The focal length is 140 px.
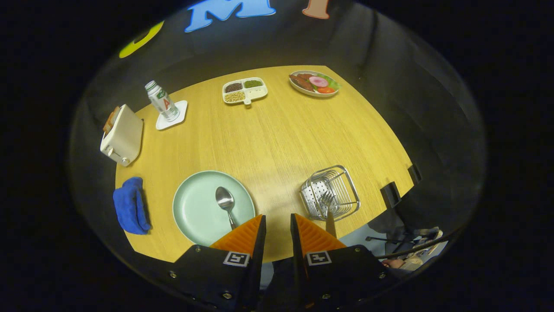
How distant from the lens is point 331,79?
1.567 feet

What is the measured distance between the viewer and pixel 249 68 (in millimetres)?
507

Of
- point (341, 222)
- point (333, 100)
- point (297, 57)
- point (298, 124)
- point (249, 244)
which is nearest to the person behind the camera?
point (249, 244)

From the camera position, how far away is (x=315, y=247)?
8.0 centimetres

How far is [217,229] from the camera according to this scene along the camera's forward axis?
22.7 cm

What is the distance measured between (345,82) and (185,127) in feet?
2.396

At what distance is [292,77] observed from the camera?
0.448 metres

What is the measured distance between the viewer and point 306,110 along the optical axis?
0.413 metres

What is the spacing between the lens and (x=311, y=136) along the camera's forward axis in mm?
360

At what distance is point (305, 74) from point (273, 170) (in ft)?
1.620

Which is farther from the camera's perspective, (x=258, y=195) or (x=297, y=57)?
(x=297, y=57)

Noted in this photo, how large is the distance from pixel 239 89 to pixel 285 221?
48.6 cm

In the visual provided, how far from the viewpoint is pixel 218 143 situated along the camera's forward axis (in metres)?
0.332

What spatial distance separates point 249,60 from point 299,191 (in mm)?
628

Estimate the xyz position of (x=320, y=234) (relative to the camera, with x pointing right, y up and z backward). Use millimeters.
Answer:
(34, -74, -97)

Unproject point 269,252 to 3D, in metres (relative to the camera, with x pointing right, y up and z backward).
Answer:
(-0.023, -0.221, -0.221)

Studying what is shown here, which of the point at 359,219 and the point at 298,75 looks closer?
the point at 359,219
